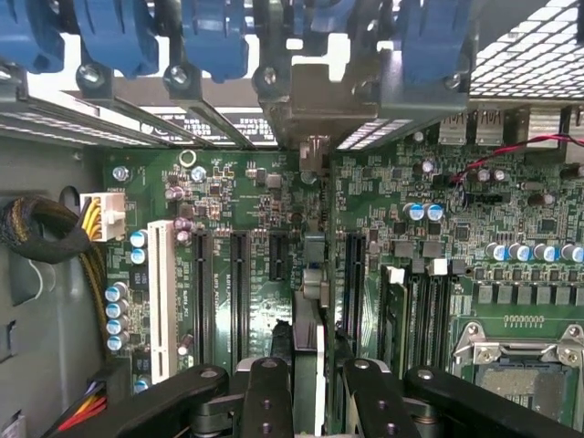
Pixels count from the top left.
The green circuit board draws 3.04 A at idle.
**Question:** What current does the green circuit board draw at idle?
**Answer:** 3.04 A

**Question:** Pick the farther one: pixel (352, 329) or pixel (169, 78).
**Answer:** pixel (352, 329)

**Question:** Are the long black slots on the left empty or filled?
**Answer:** Empty

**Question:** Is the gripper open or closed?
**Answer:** Slightly open

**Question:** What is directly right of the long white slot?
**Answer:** A long black slot

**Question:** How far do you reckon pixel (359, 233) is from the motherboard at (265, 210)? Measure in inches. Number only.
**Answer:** 2.0

